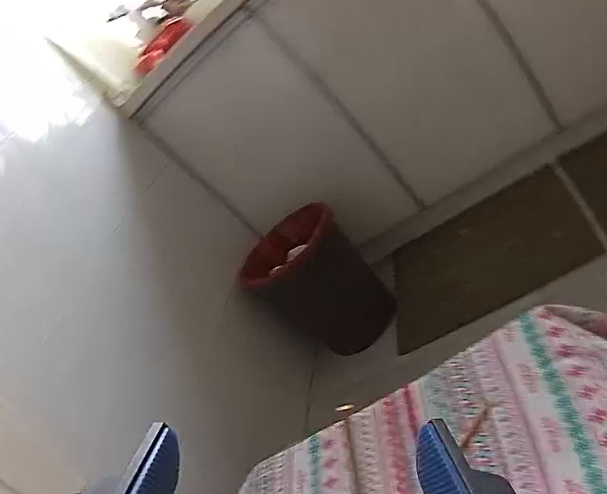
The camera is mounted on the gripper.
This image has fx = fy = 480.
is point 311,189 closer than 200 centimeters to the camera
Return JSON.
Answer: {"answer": true}
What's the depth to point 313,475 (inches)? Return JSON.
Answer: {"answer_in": 21.5}
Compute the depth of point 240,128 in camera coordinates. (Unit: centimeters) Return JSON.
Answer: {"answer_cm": 110.5}
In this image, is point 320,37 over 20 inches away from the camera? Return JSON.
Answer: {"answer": true}
